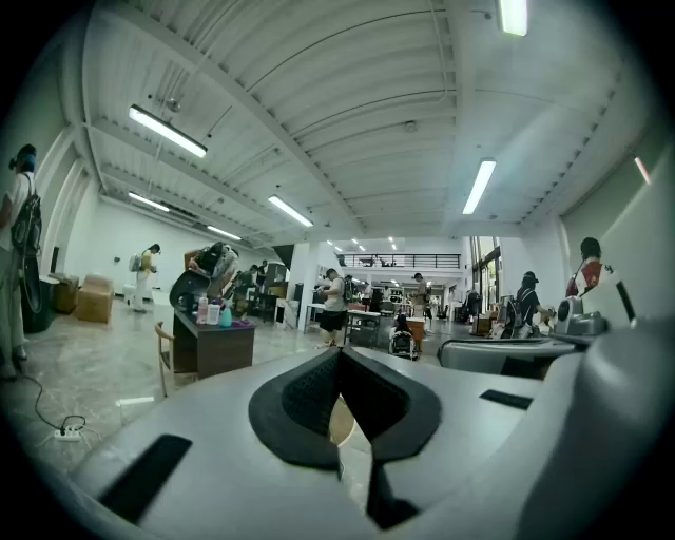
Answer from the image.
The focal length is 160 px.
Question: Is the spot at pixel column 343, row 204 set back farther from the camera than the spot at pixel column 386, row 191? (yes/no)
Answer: Yes

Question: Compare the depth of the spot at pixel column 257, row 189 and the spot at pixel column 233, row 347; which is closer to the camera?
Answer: The spot at pixel column 233, row 347

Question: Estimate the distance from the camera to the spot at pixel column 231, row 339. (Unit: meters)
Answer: ~0.98 meters

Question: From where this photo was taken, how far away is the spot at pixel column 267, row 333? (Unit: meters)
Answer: ~3.24 meters

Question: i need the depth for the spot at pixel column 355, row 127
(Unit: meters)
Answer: ~1.37 meters

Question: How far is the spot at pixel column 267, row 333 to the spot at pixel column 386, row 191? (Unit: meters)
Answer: ~3.69 meters

